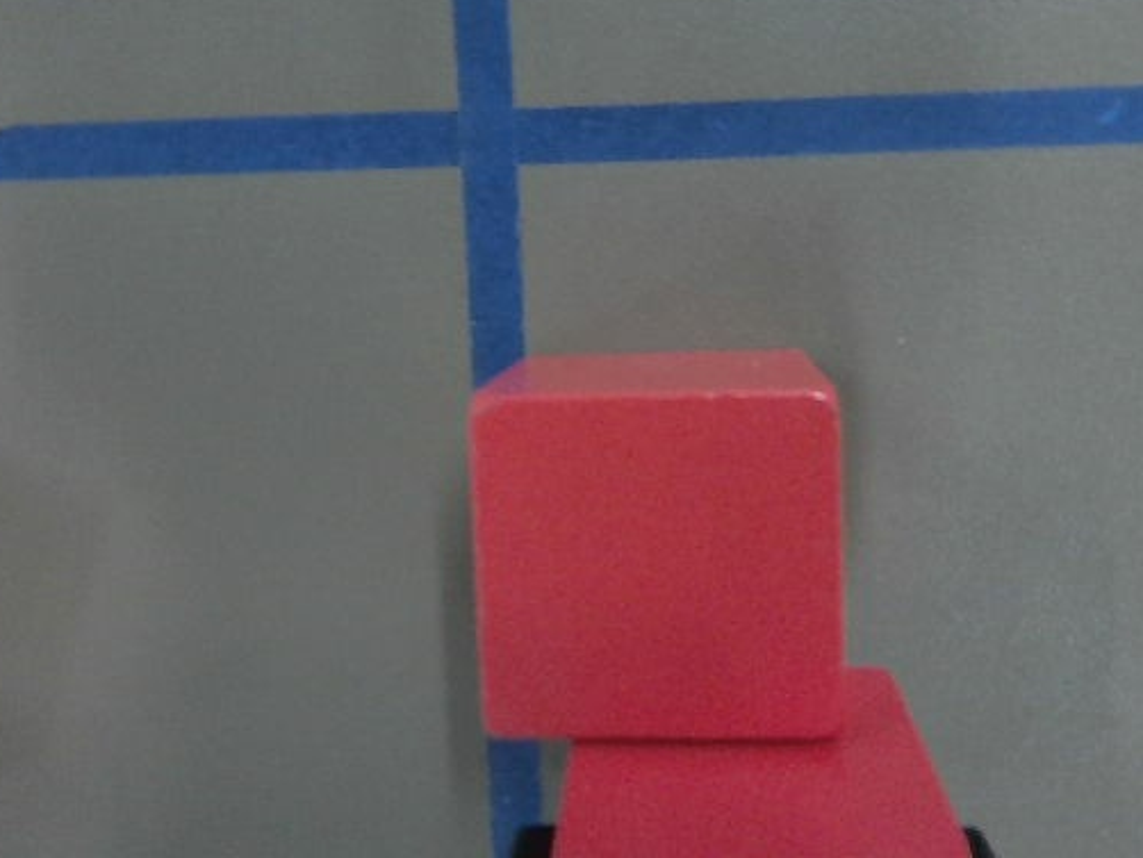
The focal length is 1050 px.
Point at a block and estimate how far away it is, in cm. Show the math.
Location: (654, 492)
Edge pixels: (476, 550), (838, 543)
Span in pixels = √((838 - 476)² + (550 - 543)²) = 362 px
True span ≈ 4.9 cm
Distance from the camera = focal length · true span / span in pixels = 1050 · 4.9 / 362 = 14.2 cm
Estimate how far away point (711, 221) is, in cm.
18.8
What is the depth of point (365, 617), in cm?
19.7
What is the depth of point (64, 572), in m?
0.199
